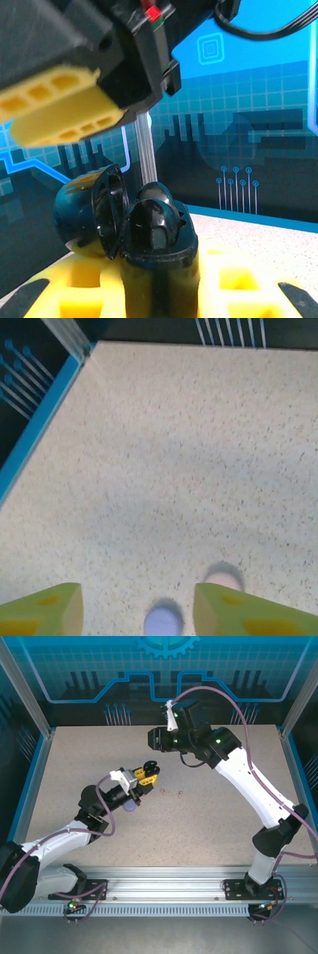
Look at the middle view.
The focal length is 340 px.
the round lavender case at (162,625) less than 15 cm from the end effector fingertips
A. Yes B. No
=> B
